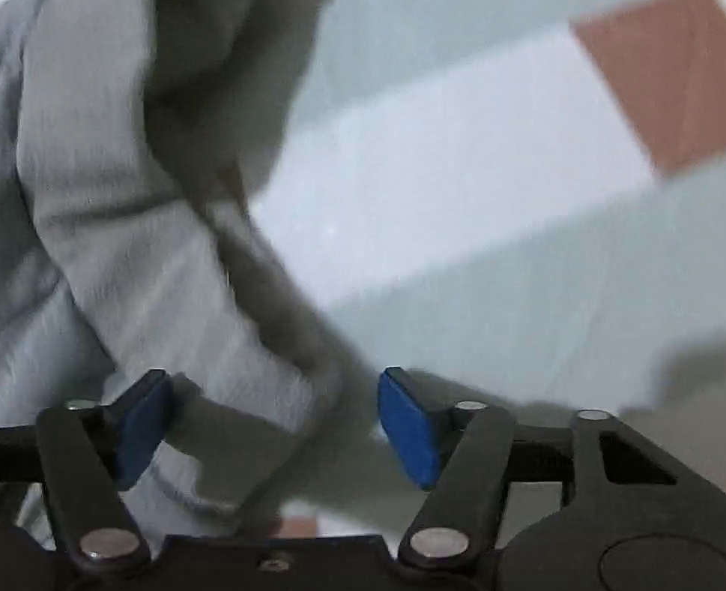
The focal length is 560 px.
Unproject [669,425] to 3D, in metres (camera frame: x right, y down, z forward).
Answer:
(0.091, 0.039, 0.141)

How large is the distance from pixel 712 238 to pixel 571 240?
0.159 feet

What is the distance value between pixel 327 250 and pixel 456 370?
0.059 metres

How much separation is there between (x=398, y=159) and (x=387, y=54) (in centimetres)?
4.6

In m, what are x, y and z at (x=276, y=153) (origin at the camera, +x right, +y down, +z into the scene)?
(-0.032, -0.053, 0.198)

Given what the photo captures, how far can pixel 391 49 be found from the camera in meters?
0.196

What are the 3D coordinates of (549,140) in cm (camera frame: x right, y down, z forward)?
(6.3, -5.0, 17.1)

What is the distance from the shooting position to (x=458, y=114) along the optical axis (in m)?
0.182

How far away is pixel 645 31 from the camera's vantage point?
16.8 centimetres

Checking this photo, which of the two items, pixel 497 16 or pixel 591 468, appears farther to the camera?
pixel 497 16

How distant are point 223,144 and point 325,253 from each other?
6.5 centimetres

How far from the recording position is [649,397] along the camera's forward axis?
0.145 metres

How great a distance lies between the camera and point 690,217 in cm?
15.2

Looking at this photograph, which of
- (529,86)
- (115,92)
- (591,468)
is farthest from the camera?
(529,86)

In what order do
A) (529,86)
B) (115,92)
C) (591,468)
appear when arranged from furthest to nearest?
(529,86), (115,92), (591,468)

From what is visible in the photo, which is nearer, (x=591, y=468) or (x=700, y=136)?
(x=591, y=468)

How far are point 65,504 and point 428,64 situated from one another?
7.20 inches

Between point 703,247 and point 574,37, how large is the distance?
0.286ft

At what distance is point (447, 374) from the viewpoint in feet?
0.537

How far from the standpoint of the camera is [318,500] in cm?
15.2

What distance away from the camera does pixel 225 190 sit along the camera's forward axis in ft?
0.651

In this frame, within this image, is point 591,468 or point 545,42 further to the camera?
point 545,42

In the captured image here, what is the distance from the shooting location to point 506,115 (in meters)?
0.177
